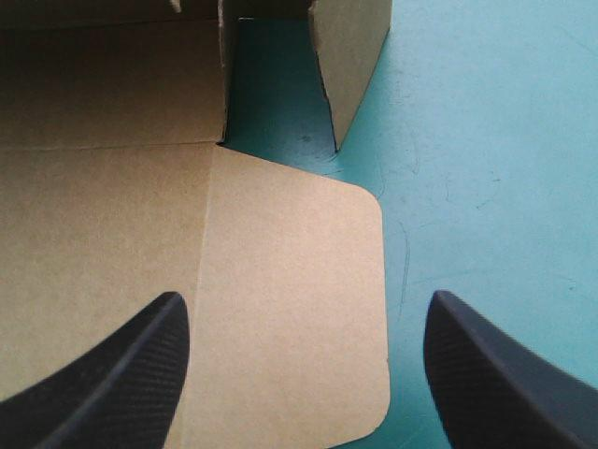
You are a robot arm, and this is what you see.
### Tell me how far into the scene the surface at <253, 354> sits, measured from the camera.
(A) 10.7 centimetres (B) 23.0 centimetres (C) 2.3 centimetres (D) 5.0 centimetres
(B)

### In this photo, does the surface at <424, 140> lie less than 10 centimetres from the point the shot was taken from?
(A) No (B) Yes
(A)

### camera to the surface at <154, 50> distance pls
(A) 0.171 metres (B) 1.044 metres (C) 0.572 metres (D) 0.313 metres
(D)

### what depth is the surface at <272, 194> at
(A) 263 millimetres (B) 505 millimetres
(A)

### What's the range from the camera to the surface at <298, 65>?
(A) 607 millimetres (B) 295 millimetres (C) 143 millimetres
(B)

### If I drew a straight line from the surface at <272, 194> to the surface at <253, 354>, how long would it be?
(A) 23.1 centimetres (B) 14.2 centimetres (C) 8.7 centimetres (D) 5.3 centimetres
(C)

